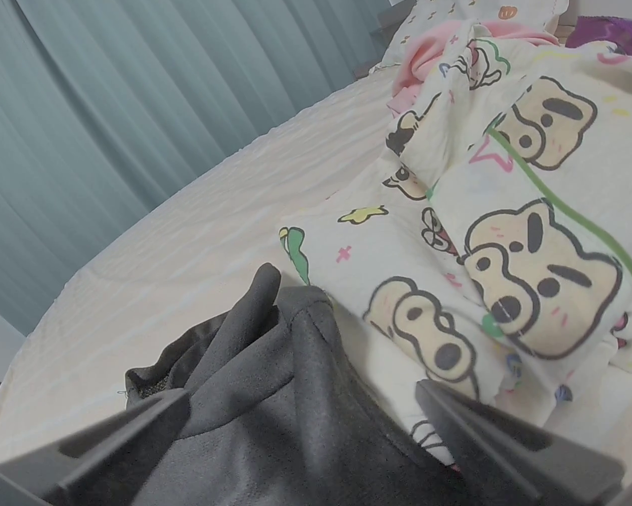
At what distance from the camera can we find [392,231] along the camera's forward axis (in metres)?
0.102

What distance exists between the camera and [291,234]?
0.150 meters

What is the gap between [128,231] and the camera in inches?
34.14

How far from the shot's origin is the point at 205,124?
1.116m

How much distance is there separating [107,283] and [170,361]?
0.474 m

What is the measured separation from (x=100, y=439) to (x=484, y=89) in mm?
234

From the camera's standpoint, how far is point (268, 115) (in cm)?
117.9

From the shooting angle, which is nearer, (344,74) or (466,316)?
(466,316)

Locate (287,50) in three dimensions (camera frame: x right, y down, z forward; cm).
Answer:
(-11.9, -96.1, 104.7)

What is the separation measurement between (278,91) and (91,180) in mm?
1067

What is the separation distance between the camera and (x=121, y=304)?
32.0 centimetres

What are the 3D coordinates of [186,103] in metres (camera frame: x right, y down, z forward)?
(-0.594, -0.710, 1.039)

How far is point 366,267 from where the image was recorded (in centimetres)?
9.8

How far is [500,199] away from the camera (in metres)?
0.078

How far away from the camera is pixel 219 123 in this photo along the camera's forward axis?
113.4 cm

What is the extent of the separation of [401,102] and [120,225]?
152.7 cm

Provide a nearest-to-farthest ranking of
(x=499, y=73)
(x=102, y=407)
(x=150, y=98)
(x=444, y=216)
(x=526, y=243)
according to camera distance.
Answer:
(x=526, y=243) → (x=444, y=216) → (x=499, y=73) → (x=102, y=407) → (x=150, y=98)

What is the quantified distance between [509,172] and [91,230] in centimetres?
173.1

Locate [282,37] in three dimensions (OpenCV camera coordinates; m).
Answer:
(-0.139, -1.012, 1.011)

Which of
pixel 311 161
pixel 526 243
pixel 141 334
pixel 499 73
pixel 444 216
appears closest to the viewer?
pixel 526 243

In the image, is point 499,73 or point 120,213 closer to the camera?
point 499,73

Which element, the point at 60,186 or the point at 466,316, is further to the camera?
the point at 60,186

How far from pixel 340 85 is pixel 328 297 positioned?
4.711 ft
